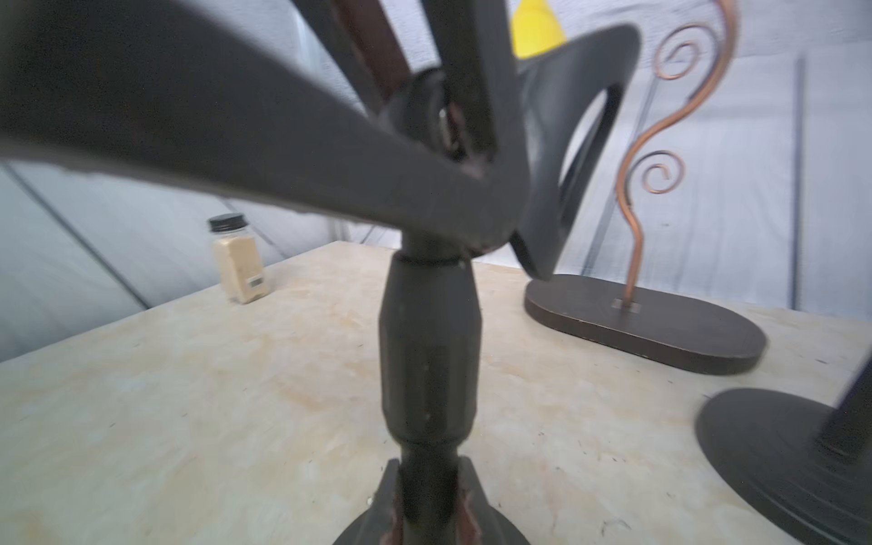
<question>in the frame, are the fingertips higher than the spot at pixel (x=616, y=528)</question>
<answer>yes</answer>
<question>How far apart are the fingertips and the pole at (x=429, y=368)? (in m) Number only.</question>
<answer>0.045</answer>
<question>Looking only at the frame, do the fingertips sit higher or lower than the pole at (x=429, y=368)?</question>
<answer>lower</answer>
